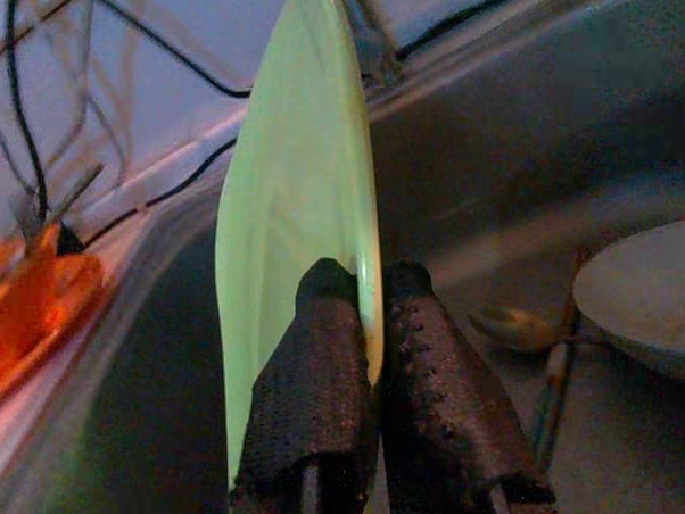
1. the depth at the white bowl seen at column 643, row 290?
32.4 cm
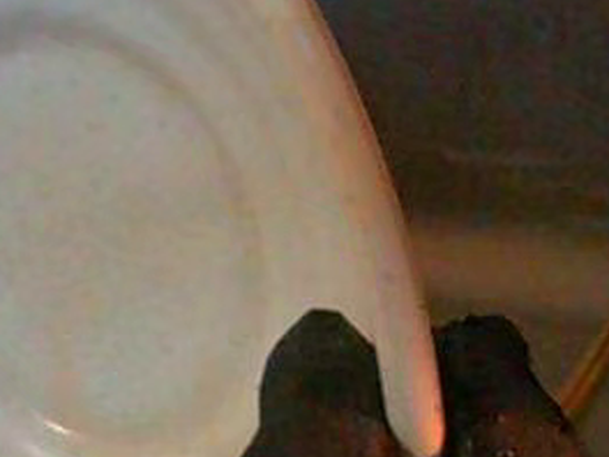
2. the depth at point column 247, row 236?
11.7 cm
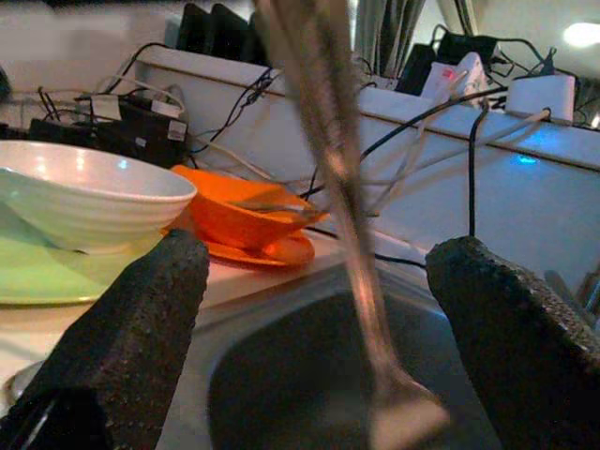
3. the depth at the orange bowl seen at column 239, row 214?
36.6 cm
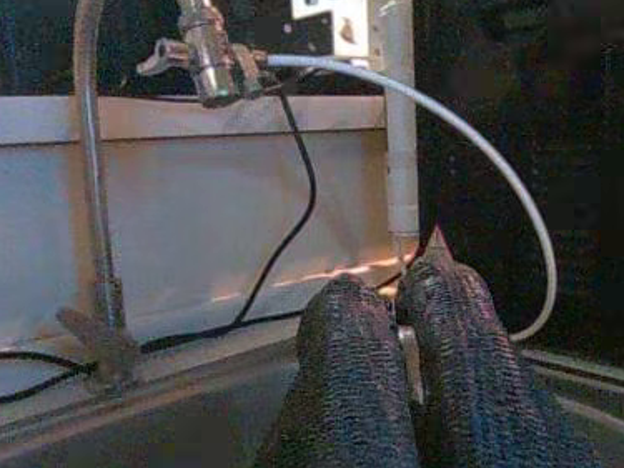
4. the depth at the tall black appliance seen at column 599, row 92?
50.4 cm
